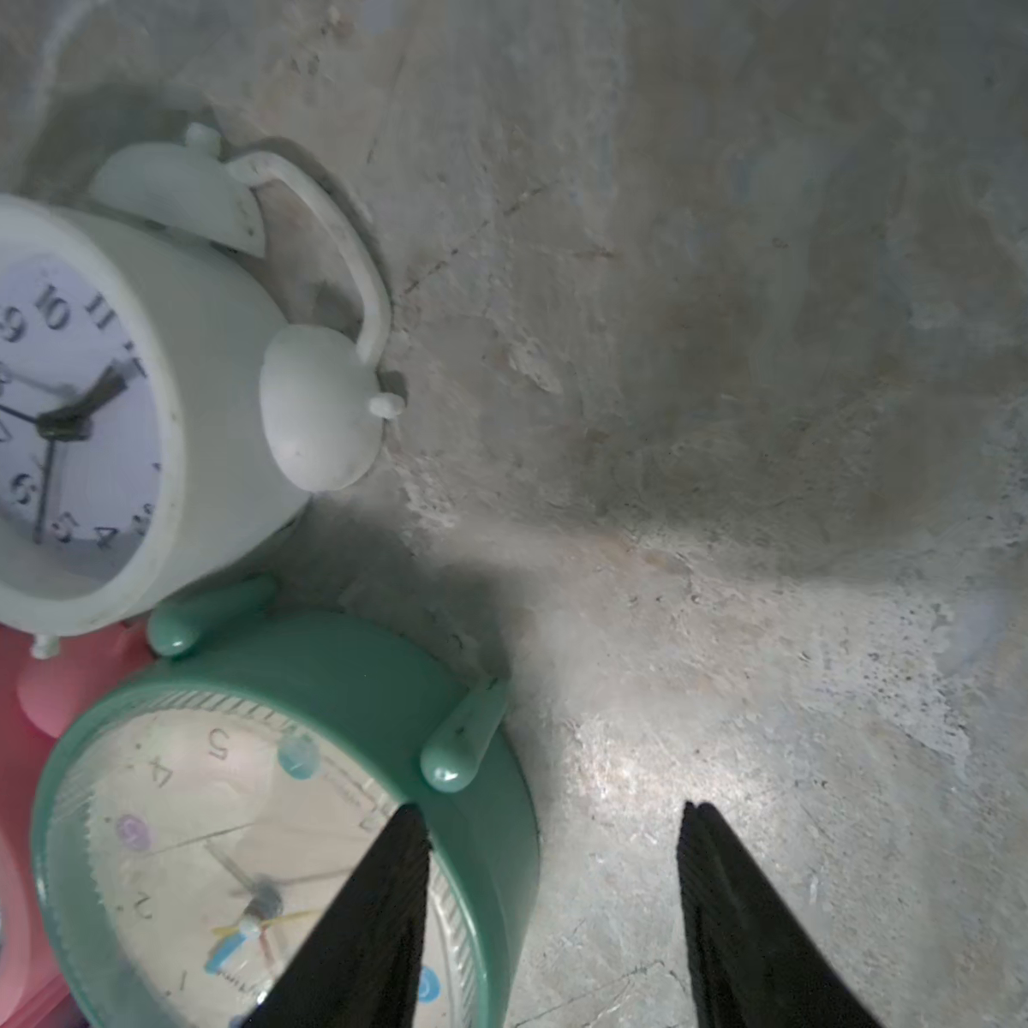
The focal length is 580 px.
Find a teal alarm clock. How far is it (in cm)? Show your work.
Position in the image: (223, 786)
Edges: (35, 803), (530, 803)
Span in pixels = 530 - 35 = 495 px
Physical span ≈ 12.5 cm
Depth = focal length × physical span / span in pixels = 580 × 12.5 / 495 = 14.6 cm
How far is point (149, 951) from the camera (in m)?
0.160
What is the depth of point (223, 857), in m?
0.150
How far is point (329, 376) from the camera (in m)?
0.133
